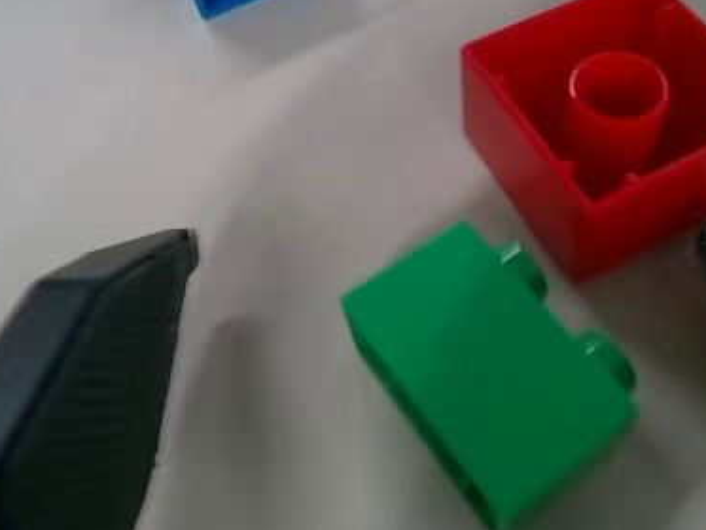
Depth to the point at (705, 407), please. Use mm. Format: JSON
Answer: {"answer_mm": 95}
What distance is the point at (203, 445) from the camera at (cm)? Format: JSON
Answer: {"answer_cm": 10.6}
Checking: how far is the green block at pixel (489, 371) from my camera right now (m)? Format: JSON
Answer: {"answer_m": 0.087}
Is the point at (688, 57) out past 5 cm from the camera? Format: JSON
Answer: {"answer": true}
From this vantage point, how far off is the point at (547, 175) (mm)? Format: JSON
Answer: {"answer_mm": 95}
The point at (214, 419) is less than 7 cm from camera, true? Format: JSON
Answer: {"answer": false}
